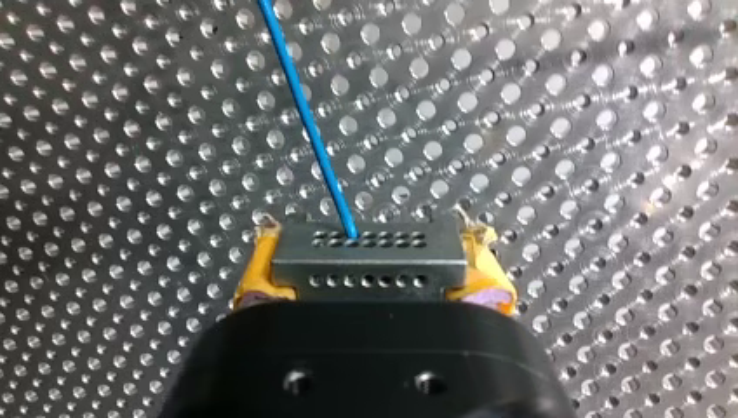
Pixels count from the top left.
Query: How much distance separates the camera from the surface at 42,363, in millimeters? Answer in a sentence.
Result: The camera sees the surface at 42,363 at a depth of 357 millimeters.
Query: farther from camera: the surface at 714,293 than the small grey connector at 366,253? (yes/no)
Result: Yes.
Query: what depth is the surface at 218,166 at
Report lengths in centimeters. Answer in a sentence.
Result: From where the picture was taken, the surface at 218,166 is about 28.7 centimeters away.
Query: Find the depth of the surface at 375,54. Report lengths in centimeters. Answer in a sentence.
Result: From the viewpoint of this photo, the surface at 375,54 is 25.4 centimeters away.
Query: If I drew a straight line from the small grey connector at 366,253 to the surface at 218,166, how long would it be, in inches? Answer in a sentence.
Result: In the real scene, the small grey connector at 366,253 and the surface at 218,166 are separated by 7.7 inches, point to point.
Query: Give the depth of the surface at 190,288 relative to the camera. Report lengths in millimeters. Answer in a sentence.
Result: Along the camera's viewing axis, the surface at 190,288 is 310 millimeters out.
